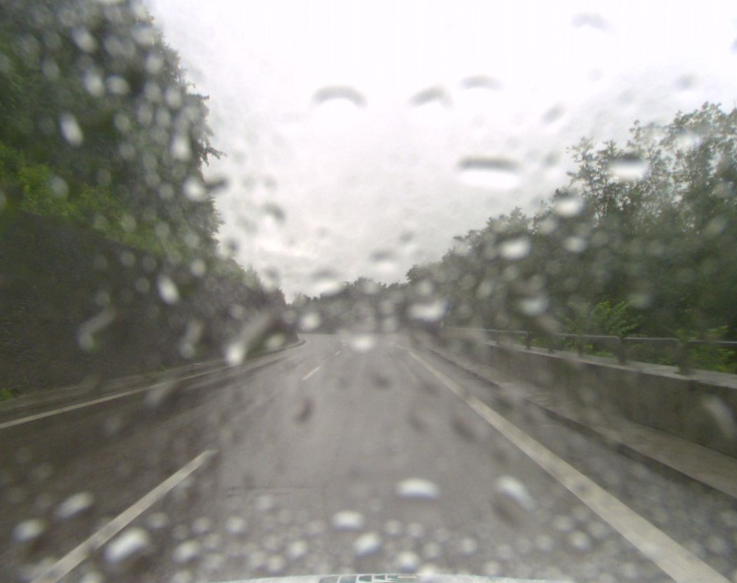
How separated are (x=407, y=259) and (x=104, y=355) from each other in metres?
22.3

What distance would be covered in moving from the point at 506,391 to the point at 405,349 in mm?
24558

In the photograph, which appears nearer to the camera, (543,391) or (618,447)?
(618,447)

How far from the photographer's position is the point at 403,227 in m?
38.6

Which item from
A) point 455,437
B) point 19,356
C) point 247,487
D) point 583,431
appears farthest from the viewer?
point 455,437

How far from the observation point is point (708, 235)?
2120cm

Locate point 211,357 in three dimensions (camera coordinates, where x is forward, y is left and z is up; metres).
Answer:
(31.30, 7.35, -3.13)

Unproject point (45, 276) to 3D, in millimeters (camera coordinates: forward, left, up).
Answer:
(17446, 8428, 356)

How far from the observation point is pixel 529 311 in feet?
112

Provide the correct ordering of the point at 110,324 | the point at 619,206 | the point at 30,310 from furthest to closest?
the point at 619,206 → the point at 110,324 → the point at 30,310

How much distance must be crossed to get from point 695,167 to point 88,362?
1670 inches

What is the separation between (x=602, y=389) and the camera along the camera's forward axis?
1020 cm

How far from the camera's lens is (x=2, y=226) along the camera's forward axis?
16.3 metres

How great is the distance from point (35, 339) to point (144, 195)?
207ft

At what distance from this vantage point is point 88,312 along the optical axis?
19445mm

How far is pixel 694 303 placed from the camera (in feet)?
79.3

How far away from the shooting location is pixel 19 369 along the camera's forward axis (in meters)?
14.5

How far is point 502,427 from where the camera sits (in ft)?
31.7

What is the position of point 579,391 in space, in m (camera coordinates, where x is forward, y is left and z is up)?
(11.49, -3.63, -1.71)

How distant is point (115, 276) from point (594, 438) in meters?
18.4

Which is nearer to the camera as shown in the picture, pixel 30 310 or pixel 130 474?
pixel 130 474

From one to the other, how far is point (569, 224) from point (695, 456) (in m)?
22.9

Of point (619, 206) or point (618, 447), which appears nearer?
point (618, 447)
